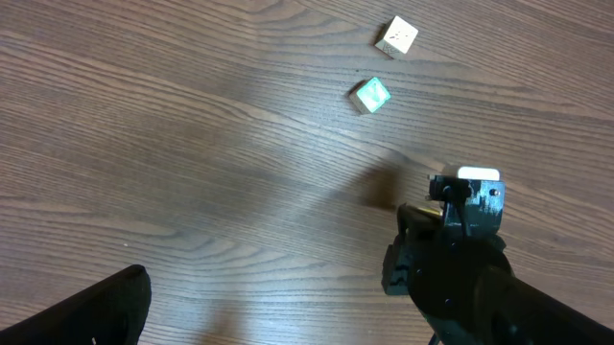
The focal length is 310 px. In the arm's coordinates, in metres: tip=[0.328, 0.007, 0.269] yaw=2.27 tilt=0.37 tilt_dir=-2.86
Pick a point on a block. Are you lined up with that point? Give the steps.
Block: pixel (399, 34)
Going straight down, the gripper lands at: (270, 174)
Error right in the picture ~ 0.138 m
Error up in the picture ~ 0.155 m
Picture right, in the arm's axes = (cos(yaw), sin(yaw)) = (cos(2.27), sin(2.27)) = (-0.644, 0.765)
Picture up, in the arm's axes = (-sin(yaw), cos(yaw)) = (-0.765, -0.644)
Move = error right * picture right + error up * picture up = 0.138 * (-0.644, 0.765) + 0.155 * (-0.765, -0.644) = (-0.207, 0.006) m
Goal = tip + move = (0.328, 0.007) + (-0.207, 0.006) = (0.121, 0.013) m
Distance to move = sqrt((-0.207)**2 + 0.006**2) = 0.207 m
Lined up (within 0.02 m)? 0.207 >= 0.02, so no
